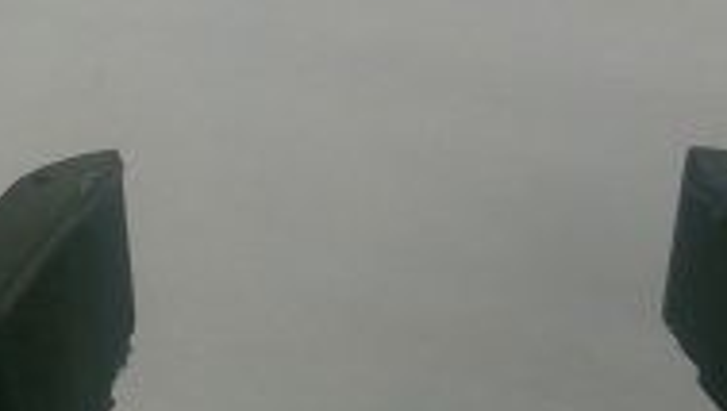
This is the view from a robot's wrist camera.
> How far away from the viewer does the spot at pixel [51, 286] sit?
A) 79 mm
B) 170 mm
A) 79 mm
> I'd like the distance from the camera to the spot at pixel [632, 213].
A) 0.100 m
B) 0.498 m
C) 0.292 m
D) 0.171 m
D) 0.171 m
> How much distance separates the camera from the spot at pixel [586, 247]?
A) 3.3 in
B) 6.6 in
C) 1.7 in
B) 6.6 in
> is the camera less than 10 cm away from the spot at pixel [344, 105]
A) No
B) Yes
A) No
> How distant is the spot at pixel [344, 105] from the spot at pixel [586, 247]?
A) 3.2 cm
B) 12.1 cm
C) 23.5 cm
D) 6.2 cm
D) 6.2 cm
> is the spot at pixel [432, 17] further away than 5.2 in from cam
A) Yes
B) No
A) Yes
